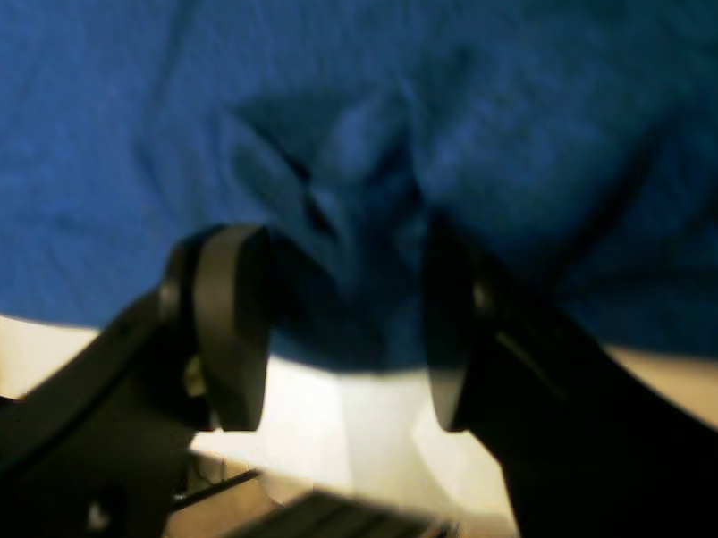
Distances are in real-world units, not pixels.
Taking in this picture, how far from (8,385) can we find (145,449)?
1.102 ft

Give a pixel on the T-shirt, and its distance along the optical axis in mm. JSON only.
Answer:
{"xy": [425, 97], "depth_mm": 140}

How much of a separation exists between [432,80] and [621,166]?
5.8 centimetres

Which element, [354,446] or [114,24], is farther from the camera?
[114,24]

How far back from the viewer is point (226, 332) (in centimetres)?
8.5

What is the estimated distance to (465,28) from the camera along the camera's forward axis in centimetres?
13.8

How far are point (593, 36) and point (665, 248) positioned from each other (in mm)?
53

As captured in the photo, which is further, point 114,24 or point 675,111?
point 114,24

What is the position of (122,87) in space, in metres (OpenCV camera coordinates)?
(-0.109, -0.084, 0.231)

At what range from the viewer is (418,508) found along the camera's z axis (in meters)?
0.150

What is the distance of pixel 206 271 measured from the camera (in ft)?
0.284

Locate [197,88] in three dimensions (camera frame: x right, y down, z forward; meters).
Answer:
(-0.064, -0.072, 0.199)

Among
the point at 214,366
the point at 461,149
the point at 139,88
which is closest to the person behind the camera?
the point at 214,366

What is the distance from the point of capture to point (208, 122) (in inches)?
7.65

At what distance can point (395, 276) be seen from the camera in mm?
147

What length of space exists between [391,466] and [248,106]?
13.6 centimetres

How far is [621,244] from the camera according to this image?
0.371 ft

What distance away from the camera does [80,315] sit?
25.8 cm
